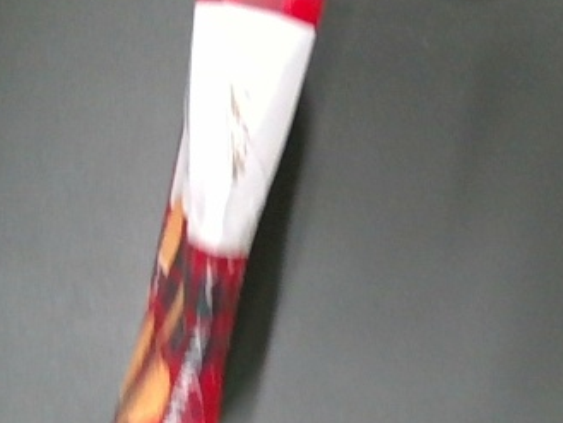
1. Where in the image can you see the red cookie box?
209,269
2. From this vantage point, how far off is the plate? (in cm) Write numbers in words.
can't see any plate
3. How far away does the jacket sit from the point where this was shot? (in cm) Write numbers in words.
no jacket in this image
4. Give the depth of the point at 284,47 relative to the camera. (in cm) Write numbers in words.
twenty centimetres
